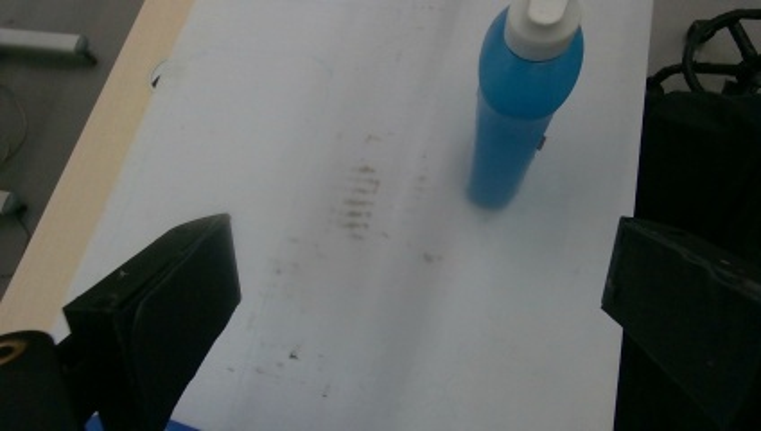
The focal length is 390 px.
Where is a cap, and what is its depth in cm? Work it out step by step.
Location: (542, 22)
Opposite edges: (505, 30), (577, 30)
Size in pixels = 577 - 505 = 72 px
Actual size ≈ 3.1 cm
Depth = focal length × actual size / size in pixels = 390 × 3.1 / 72 = 16.8 cm
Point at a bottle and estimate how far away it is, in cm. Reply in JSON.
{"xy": [532, 51], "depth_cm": 18.2}
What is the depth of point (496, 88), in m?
0.203
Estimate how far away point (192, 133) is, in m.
0.417
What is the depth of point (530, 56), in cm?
18.5
